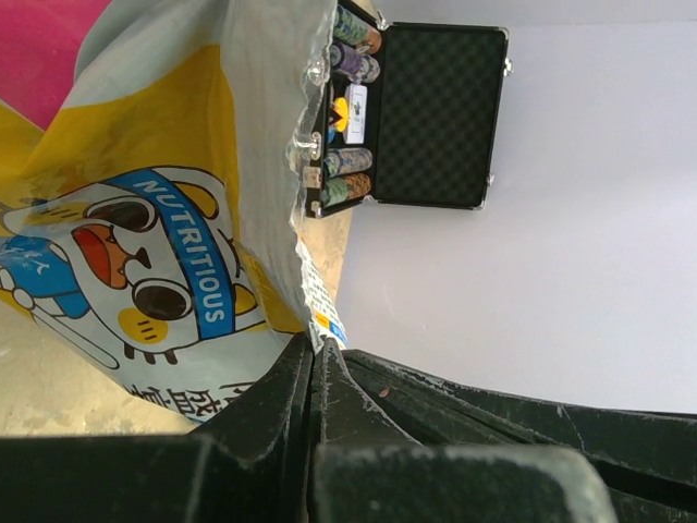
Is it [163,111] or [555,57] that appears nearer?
[163,111]

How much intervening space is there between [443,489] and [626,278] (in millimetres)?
879

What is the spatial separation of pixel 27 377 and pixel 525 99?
0.845 metres

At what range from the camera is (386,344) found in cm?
88.3

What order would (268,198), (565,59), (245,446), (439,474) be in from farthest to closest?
1. (565,59)
2. (268,198)
3. (245,446)
4. (439,474)

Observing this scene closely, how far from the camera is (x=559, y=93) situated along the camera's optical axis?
83.4 cm

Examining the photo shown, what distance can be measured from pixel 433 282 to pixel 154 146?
0.755 metres

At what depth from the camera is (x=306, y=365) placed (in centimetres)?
11.4

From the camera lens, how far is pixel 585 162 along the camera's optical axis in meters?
0.813

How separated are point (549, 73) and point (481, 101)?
163 millimetres

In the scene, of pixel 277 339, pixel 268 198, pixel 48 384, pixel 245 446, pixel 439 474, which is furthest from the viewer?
pixel 48 384

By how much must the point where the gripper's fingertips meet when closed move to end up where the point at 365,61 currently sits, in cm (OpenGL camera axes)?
(3.6, 33.3, -57.4)

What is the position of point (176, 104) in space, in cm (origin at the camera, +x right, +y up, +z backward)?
(-5.1, 4.7, -13.8)

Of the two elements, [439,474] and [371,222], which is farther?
[371,222]

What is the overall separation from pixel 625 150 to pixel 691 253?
0.647 ft

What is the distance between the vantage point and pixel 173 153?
14.8 centimetres

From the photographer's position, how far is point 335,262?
0.860 meters

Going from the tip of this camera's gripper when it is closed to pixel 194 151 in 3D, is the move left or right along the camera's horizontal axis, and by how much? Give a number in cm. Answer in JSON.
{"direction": "left", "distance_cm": 3.8}

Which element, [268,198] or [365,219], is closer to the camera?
[268,198]

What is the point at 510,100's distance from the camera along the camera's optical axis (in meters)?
0.856

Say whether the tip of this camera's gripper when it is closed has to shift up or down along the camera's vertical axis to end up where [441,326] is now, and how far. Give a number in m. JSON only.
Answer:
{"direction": "down", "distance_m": 0.093}

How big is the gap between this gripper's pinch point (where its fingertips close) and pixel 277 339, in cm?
2.4

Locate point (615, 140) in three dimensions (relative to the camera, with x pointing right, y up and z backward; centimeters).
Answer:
(45.6, 20.7, -80.2)

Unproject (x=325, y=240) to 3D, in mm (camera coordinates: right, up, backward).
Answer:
(-40, 36, -790)

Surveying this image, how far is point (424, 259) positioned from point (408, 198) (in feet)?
0.386

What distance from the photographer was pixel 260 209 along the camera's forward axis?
0.424 feet

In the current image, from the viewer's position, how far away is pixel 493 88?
0.777 meters
